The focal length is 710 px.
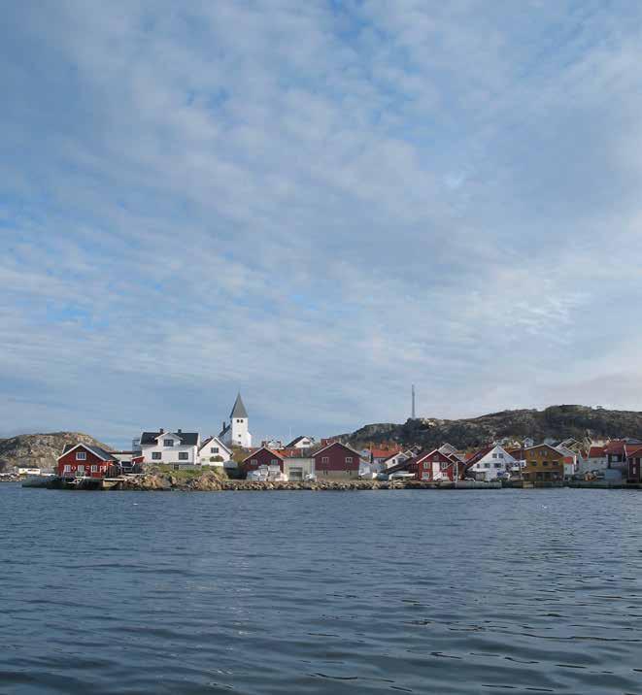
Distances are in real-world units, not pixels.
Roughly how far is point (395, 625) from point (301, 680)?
3.66 metres

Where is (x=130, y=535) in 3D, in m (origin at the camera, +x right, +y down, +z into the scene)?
(-8.13, 8.03, 30.44)

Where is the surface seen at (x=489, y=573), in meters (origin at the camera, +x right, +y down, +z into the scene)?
(4.65, 6.25, 19.72)

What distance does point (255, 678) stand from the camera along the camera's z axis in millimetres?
10375

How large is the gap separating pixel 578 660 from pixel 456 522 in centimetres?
2803

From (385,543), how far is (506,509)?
27.8m

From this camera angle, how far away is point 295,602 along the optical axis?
15641 mm

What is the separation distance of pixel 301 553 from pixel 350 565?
3.22m

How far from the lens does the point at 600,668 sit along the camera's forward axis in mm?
10789

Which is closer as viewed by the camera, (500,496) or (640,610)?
(640,610)

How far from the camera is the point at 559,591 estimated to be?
55.7 feet

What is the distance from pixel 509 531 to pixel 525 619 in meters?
19.9

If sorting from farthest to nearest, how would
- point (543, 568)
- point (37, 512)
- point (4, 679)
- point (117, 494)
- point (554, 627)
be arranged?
point (117, 494), point (37, 512), point (543, 568), point (554, 627), point (4, 679)

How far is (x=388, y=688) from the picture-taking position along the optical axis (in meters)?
9.85

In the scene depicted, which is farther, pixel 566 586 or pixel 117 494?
pixel 117 494

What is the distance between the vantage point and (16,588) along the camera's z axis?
17516mm

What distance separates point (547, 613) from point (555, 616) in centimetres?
27

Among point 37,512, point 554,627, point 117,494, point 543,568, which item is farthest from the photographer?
point 117,494

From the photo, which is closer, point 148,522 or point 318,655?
point 318,655

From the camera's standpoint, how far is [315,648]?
11875 millimetres

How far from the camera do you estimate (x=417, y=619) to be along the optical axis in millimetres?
13922

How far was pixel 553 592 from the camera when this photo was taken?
16844 mm

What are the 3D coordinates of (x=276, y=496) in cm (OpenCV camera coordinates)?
(-461, 1538, 7350)
